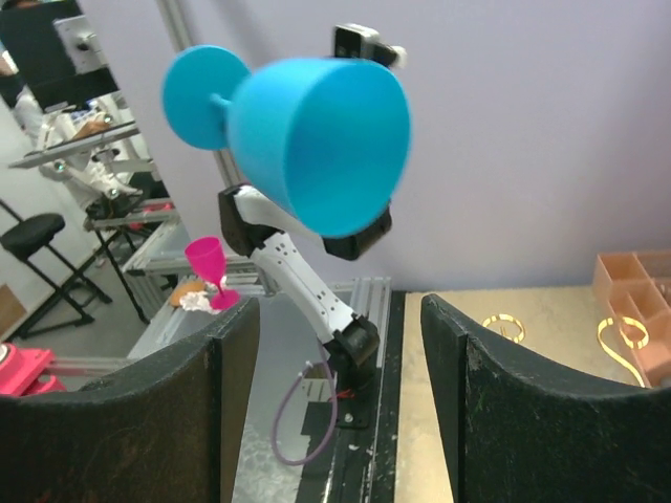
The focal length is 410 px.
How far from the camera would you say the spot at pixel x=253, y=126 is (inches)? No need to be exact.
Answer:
8 in
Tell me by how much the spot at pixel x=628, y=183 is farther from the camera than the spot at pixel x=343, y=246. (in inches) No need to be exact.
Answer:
11 in
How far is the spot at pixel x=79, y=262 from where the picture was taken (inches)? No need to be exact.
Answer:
111 in
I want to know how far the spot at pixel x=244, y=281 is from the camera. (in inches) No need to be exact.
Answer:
44 in
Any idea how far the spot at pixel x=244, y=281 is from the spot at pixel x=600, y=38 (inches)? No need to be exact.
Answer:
36 in
